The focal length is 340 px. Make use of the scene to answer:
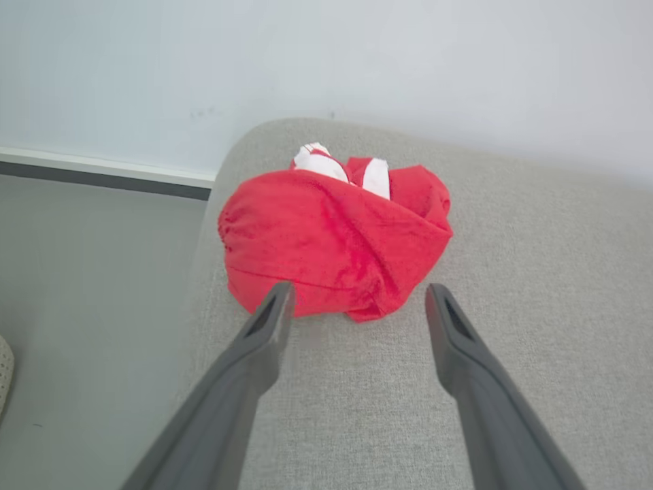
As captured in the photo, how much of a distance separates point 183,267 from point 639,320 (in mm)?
631

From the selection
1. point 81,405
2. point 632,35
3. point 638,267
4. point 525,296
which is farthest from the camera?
point 81,405

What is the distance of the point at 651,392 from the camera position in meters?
0.246

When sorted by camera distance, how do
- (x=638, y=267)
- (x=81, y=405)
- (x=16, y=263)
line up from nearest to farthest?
(x=638, y=267) → (x=81, y=405) → (x=16, y=263)

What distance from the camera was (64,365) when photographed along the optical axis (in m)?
0.495

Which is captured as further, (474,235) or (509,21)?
(509,21)

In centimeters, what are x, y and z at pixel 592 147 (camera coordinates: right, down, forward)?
(48.9, -18.1, 55.1)

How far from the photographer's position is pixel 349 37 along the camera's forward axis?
428 mm

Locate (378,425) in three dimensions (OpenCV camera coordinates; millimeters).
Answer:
(34, 119, 214)

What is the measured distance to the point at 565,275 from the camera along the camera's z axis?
29.7 cm

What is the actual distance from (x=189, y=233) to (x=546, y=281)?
0.568 m

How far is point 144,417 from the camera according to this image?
48.2 cm

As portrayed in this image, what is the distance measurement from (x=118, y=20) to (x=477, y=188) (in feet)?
1.571

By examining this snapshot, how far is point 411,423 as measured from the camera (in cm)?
21.6

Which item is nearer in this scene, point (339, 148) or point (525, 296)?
point (525, 296)

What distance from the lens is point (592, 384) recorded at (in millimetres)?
242

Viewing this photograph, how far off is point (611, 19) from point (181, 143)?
665 mm

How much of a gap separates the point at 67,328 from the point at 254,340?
57.2 centimetres

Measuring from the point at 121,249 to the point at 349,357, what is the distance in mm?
511

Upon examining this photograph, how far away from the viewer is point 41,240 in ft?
1.866

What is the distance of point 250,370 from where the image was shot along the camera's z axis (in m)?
0.081

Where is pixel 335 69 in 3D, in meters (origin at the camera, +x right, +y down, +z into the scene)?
(0.013, -0.249, 0.469)

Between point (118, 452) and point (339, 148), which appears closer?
point (339, 148)
